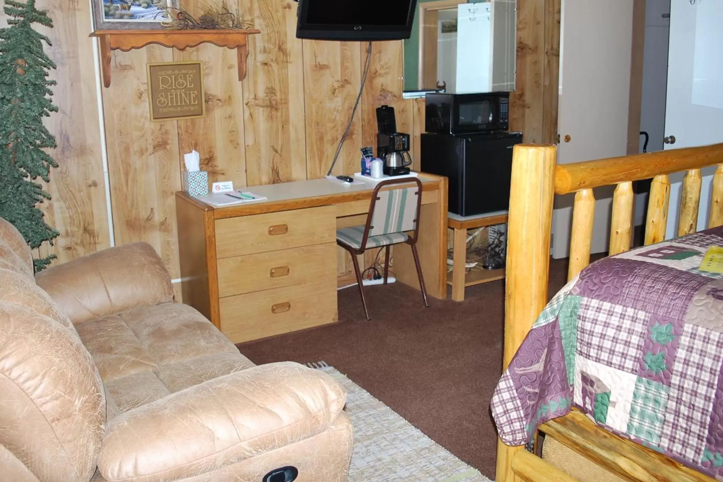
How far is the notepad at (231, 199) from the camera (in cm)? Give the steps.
Opposite edges: (196, 198), (266, 199)
Actual span ≈ 36.3 cm
Span in the image = √((266 − 196)² + (199 − 198)²) = 70 px
Focal length ≈ 670 px
Distance = focal length × actual span ÷ span in the image = 670 × 36.3 ÷ 70 = 347.4 cm
